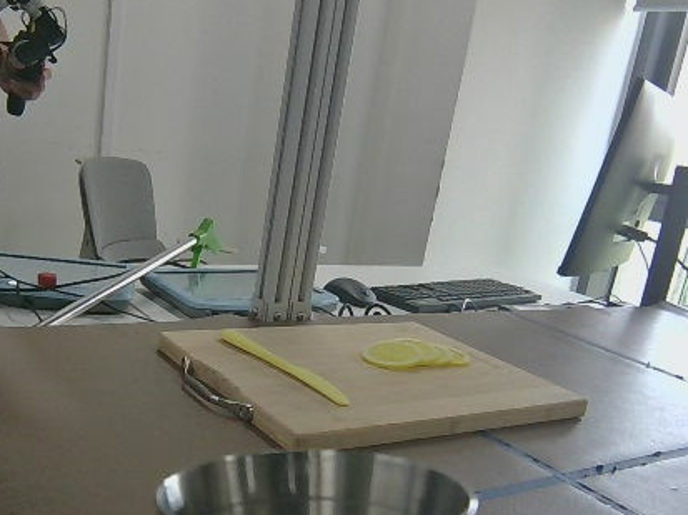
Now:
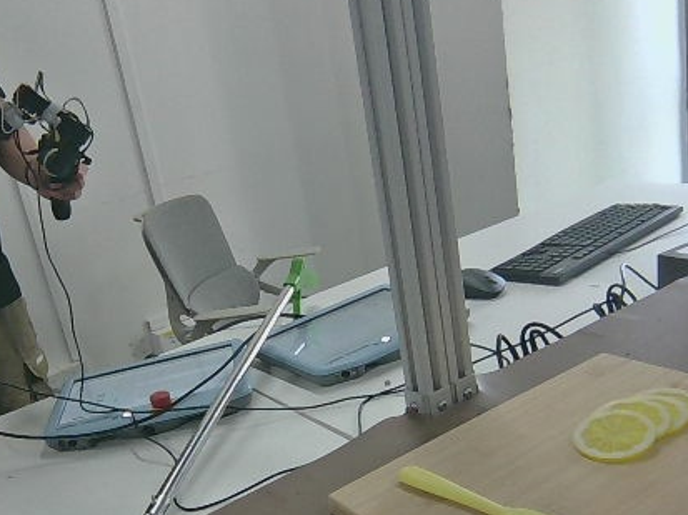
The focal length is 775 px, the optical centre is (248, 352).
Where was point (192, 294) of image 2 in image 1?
[107, 247]
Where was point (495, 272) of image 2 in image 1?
[372, 290]
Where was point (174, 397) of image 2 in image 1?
[59, 281]
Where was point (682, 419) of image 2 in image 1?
[445, 359]
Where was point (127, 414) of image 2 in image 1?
[13, 282]
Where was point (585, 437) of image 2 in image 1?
[370, 350]
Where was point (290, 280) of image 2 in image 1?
[196, 233]
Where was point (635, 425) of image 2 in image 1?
[409, 351]
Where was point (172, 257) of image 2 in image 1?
[100, 205]
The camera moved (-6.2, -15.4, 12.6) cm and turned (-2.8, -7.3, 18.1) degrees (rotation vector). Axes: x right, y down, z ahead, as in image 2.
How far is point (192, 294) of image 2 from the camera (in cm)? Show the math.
In image 1: (107, 247)
Lens distortion: small
With the camera's turn undone = (107, 247) rotated by (2.8, 7.3, -18.1) degrees = (174, 244)
Shift in y = 244 - 294 = -50 px
Pixels from centre = 244 - 352 = -108 px
Depth = (focal length * move down - pixels from centre * move ahead) / shift = (775 * (-15.4) - (-108) * 12.6) / (-50) = (-11935 - (-1360.8)) / (-50) = -10574.2 / (-50) = 211.5 cm
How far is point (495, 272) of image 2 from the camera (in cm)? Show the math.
In image 1: (372, 290)
Lens distortion: small
With the camera's turn undone = (372, 290) rotated by (2.8, 7.3, -18.1) degrees = (443, 197)
Shift in y = 197 - 272 = -75 px
Pixels from centre = 197 - 352 = -155 px
Depth = (focal length * move down - pixels from centre * move ahead) / shift = (775 * (-15.4) - (-155) * 12.6) / (-75) = (-11935 - (-1953)) / (-75) = -9982 / (-75) = 133.1 cm
